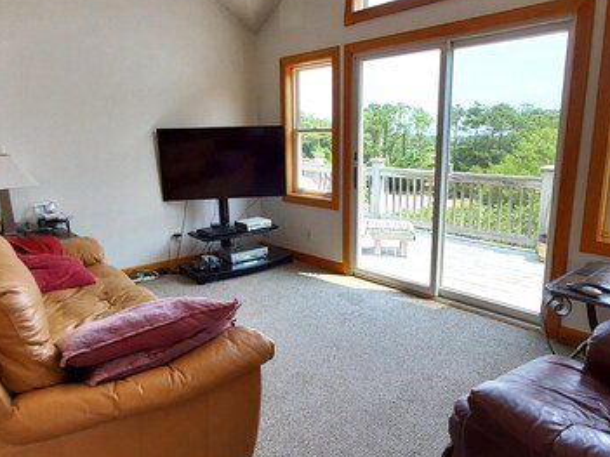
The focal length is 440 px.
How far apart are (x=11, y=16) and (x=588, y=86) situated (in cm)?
401

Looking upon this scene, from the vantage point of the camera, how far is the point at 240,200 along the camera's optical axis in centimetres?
495

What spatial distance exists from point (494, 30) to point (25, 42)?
3450mm

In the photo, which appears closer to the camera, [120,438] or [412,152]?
[120,438]

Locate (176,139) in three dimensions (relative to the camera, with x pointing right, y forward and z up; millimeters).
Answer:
(-1187, 4027, 821)

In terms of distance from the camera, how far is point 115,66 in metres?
3.81

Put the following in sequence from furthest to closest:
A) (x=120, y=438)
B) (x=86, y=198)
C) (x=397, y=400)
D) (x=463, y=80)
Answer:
(x=86, y=198) > (x=463, y=80) > (x=397, y=400) > (x=120, y=438)

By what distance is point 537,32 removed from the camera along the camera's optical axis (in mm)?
2773

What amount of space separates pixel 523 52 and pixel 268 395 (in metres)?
2.83

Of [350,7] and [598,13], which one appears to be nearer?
[598,13]

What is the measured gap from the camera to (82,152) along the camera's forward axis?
3.75 metres

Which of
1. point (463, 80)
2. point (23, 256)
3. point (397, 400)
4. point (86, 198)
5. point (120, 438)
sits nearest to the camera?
point (120, 438)

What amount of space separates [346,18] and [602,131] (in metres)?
2.19

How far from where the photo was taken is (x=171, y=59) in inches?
163

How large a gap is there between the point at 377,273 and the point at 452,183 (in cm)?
156

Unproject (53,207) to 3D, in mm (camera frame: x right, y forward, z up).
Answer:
(-2053, 3552, 173)

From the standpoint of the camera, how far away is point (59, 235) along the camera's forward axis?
3.39m

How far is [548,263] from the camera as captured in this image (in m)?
2.88

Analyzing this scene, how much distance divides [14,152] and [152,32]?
158 centimetres

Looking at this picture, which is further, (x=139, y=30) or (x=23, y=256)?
(x=139, y=30)

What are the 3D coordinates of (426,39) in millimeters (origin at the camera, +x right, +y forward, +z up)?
(902, 3248, 1408)

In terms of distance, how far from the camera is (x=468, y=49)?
3156 mm

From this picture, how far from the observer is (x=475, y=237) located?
4.92 metres
